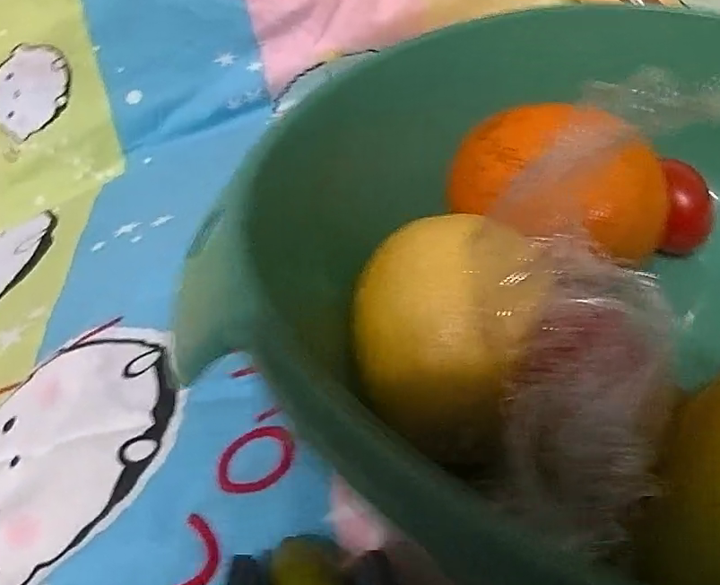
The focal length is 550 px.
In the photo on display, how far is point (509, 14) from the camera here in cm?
15.7

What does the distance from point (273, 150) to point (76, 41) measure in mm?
350

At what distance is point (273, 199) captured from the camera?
4.40 inches

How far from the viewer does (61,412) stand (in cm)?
17.5

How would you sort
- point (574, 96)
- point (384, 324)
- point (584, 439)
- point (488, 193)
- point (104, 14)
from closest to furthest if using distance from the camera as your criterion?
1. point (584, 439)
2. point (384, 324)
3. point (488, 193)
4. point (574, 96)
5. point (104, 14)

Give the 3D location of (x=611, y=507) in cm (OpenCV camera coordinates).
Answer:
(3.8, 3.0, 7.2)

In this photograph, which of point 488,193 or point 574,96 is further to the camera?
point 574,96

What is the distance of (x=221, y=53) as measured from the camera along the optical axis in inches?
14.87

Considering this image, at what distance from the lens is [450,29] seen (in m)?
0.154

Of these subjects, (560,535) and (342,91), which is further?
(342,91)

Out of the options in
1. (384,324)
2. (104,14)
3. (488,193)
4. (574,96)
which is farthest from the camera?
(104,14)

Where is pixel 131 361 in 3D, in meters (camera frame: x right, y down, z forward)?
(-0.082, 0.023, 0.188)

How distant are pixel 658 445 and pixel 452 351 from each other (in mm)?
41

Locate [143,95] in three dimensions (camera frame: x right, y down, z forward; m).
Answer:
(-0.157, -0.158, 0.382)

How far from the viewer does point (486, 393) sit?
0.099 meters

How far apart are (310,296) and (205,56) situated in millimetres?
333

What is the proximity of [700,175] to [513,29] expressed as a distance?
0.082 metres

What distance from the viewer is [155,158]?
366 mm

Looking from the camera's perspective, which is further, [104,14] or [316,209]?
[104,14]

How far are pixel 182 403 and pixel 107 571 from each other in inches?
2.31

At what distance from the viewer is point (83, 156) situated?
38.6 cm

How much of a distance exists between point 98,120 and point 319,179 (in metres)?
0.334

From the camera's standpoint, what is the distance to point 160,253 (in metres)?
0.245
